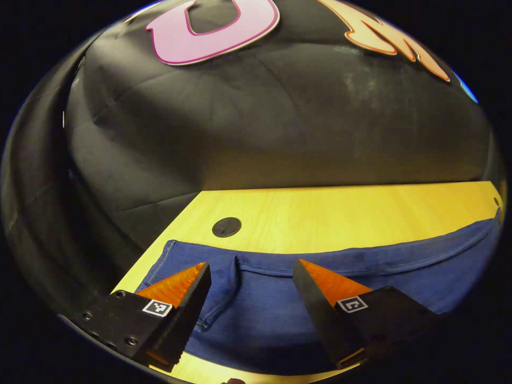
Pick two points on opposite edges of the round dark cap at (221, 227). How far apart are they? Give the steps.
True span ≈ 5.6 cm
Endpoints: (211, 230), (241, 224)
Span in the image = √((241 - 211)² + (230 - 224)²) = 31 px
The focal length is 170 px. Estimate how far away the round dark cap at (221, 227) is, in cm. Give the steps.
Distance from the camera = focal length · true span / span in the image = 170 · 5.6 / 31 = 30.7 cm
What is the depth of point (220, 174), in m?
0.382
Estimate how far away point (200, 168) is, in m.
0.379
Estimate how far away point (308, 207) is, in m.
0.300
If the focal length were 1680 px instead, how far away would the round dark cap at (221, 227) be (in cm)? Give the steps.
Distance from the camera = focal length · true span / span in the image = 1680 · 5.6 / 31 = 303.5 cm
